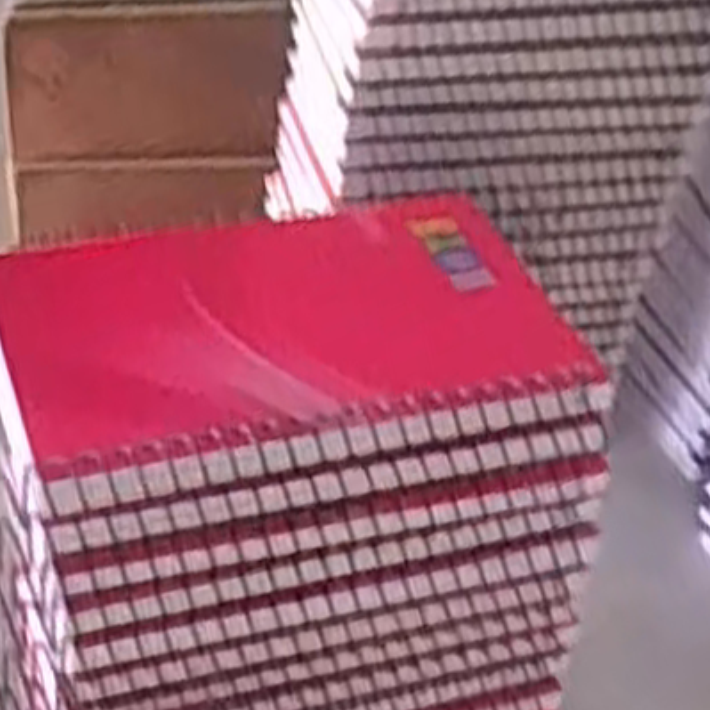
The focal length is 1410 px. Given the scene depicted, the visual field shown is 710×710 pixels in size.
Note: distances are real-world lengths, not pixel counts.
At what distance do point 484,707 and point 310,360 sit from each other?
116 mm

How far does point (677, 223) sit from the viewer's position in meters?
0.521

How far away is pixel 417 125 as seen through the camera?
0.464 metres

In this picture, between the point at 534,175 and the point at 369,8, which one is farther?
the point at 534,175

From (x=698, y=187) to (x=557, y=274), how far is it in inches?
2.29

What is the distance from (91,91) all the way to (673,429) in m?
0.282

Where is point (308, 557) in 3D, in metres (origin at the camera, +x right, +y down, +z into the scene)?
(-0.010, 0.045, 0.315)

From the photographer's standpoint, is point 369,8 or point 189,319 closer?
point 189,319

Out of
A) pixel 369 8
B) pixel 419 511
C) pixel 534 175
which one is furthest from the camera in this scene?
pixel 534 175

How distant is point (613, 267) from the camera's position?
1.716 feet

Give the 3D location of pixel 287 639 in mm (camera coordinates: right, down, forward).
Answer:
(-16, 66, 328)

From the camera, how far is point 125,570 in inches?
11.70

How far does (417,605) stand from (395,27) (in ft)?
0.623

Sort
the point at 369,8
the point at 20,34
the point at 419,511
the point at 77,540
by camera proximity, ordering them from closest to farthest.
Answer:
1. the point at 77,540
2. the point at 419,511
3. the point at 369,8
4. the point at 20,34

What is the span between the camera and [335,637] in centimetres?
33.3

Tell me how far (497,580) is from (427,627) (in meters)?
0.020

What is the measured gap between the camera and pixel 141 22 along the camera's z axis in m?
0.592

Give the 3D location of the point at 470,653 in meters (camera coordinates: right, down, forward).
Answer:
(0.029, 0.076, 0.359)

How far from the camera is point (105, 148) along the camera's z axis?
0.618 meters

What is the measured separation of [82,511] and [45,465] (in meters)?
0.012

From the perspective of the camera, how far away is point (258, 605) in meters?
0.318

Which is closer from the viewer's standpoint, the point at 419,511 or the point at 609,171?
the point at 419,511

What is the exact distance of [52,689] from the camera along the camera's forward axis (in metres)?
0.311
